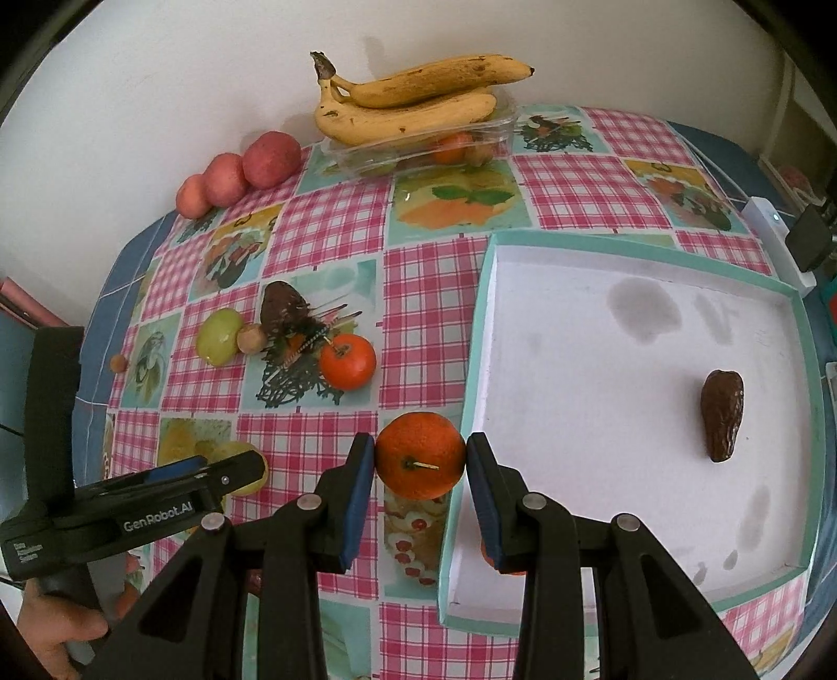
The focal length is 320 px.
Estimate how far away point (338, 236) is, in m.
0.267
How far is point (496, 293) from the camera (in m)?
0.211
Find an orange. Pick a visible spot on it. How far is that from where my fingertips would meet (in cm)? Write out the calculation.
Where the fingertips would meet: at (419, 448), depth ≈ 12.9 cm
Orange: at (419, 452), depth ≈ 11.2 cm
Forward = object depth − fingertip depth = 11.2 − 12.9 = -1.7 cm
Right of the fingertips ≈ 0.0 cm
Down from the fingertips ≈ -0.3 cm
Straight-line distance = √(forward² + right² + down²) = √((-1.7)² + 0.0² + (-0.3)²) = 1.7 cm
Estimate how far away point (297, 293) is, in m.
0.233
